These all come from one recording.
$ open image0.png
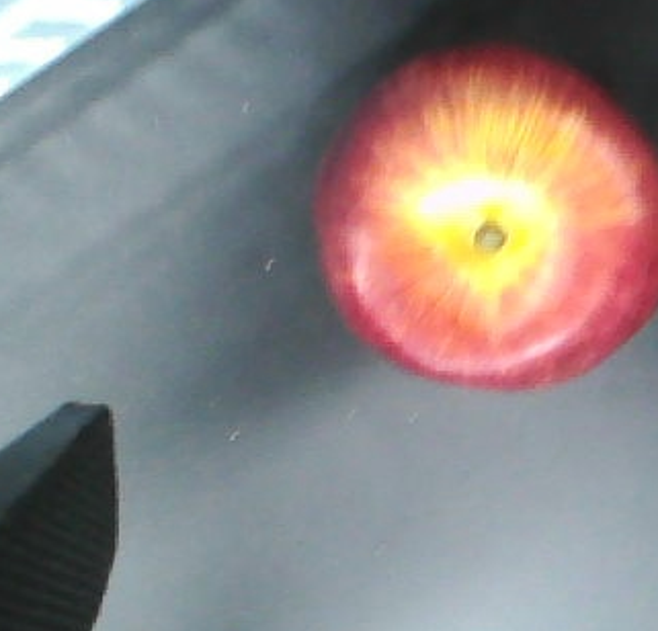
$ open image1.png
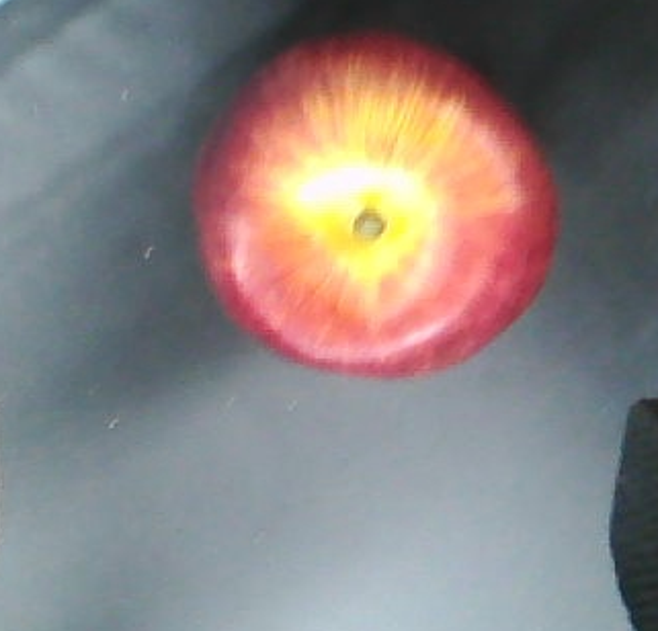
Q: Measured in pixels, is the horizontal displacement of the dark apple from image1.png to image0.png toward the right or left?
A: right
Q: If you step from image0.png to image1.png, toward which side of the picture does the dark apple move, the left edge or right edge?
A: left edge
